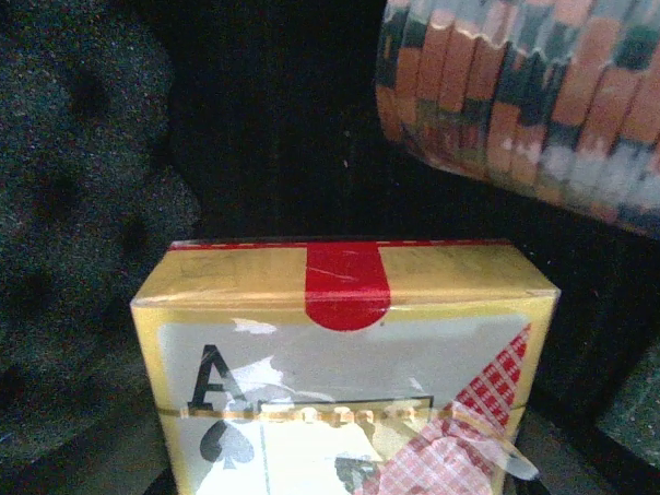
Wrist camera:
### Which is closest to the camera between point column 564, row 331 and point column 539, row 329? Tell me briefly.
Point column 539, row 329, by the look of it.

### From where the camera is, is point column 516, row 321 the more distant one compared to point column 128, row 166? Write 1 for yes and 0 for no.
0

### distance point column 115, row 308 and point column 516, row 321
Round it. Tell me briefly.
9 centimetres

